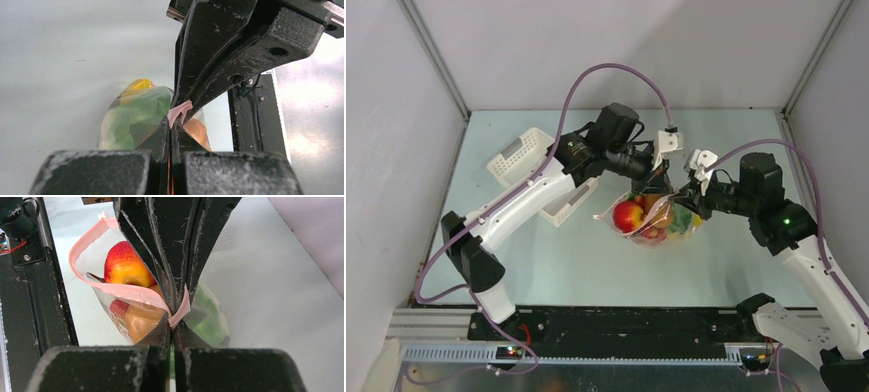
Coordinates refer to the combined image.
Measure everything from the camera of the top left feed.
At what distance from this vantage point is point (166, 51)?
48.1 cm

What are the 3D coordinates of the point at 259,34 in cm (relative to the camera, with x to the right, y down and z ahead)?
(3.7, -2.7, 7.4)

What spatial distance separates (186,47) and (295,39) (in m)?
0.048

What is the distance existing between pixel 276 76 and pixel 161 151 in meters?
0.512

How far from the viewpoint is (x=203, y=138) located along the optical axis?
0.190m

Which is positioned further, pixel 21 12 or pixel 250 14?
pixel 21 12

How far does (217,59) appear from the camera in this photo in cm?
9.8

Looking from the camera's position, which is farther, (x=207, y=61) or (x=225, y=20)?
(x=207, y=61)

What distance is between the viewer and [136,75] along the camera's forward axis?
45.9cm

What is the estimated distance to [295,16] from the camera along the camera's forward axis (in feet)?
0.218

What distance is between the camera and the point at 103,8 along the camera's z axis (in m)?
0.497

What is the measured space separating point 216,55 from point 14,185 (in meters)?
0.520

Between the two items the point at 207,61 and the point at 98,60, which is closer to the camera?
the point at 207,61

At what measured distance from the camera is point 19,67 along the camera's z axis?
444 millimetres

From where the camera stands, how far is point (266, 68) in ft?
0.292

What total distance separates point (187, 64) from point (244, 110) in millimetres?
396

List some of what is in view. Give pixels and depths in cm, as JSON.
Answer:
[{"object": "pink zipper strip", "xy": [181, 109], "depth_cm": 13.2}]

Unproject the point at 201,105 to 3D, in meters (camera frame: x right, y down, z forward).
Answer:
(0.021, 0.006, 0.133)
